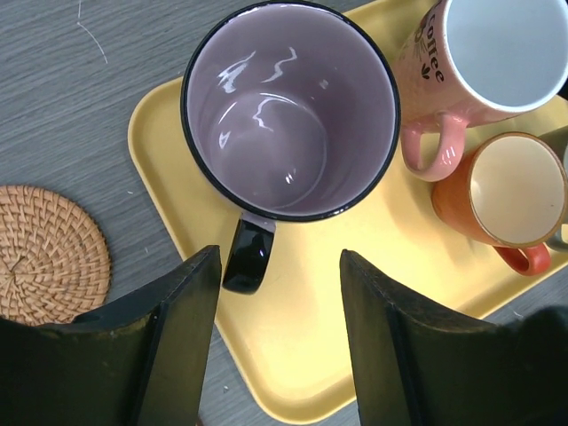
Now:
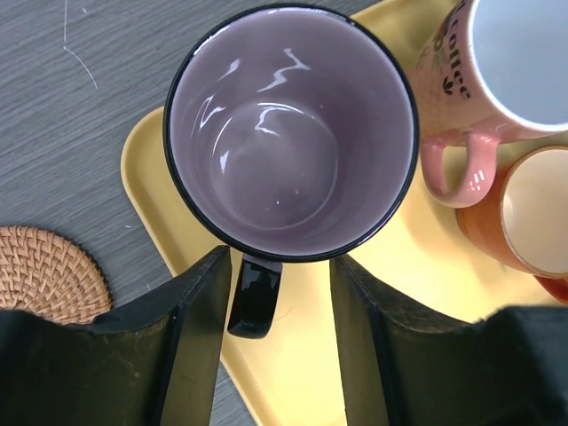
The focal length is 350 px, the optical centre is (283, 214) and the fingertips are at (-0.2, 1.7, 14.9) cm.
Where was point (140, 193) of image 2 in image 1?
[145, 162]
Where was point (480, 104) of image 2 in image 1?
[453, 87]
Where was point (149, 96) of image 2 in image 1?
[156, 73]
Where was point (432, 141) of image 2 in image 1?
[412, 126]
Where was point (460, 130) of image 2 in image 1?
[435, 112]
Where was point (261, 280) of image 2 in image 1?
[254, 244]
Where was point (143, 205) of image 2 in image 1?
[147, 173]
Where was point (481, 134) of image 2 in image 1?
[453, 115]
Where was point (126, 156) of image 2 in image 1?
[133, 126]
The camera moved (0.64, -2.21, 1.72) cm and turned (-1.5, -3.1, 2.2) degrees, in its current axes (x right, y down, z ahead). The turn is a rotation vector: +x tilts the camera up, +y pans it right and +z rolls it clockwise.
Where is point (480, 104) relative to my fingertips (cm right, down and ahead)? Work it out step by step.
Match in image 1: (453, 87)
Lens distortion: small
Corrected for the turn = (453, 87) rotated by (1.5, 3.1, -2.2) degrees = (474, 66)
Disparity in y = 66 - 104 = -38 px
Pixels from centre = 66 - 214 = -148 px
Depth = (focal length × move down - pixels from centre × move ahead) / disparity = (350 × (-2.21) - (-148) × 1.72) / (-38) = (-773.5 - (-254.56)) / (-38) = -518.94 / (-38) = 13.7 cm
Right of the camera = (x - centre x) × depth / focal length = (480 - 283) × 13.7 / 350 = 7.7 cm
Down from the camera = (y - centre y) × depth / focal length = (104 - 214) × 13.7 / 350 = -4.3 cm
From the fingertips = (right, down, depth) - fingertips = (7.7, -4.3, 13.7) - (-0.2, 1.7, 14.9) = (7.9, -6.0, -1.2) cm
Would the fingertips close on that exact spot? no
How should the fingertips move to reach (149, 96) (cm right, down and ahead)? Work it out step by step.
Match in image 1: (156, 73)
Lens distortion: small
Corrected for the turn = (156, 73) rotated by (1.5, 3.1, -2.2) degrees = (170, 70)
Disparity in y = 70 - 96 = -26 px
Pixels from centre = 70 - 214 = -144 px
Depth = (focal length × move down - pixels from centre × move ahead) / disparity = (350 × (-2.21) - (-144) × 1.72) / (-26) = (-773.5 - (-247.68)) / (-26) = -525.82 / (-26) = 20.2 cm
Right of the camera = (x - centre x) × depth / focal length = (149 - 283) × 20.2 / 350 = -7.7 cm
Down from the camera = (y - centre y) × depth / focal length = (96 - 214) × 20.2 / 350 = -6.8 cm
From the fingertips = (right, down, depth) - fingertips = (-7.7, -6.8, 20.2) - (-0.2, 1.7, 14.9) = (-7.5, -8.5, 5.3) cm
Would the fingertips close on that exact spot? no
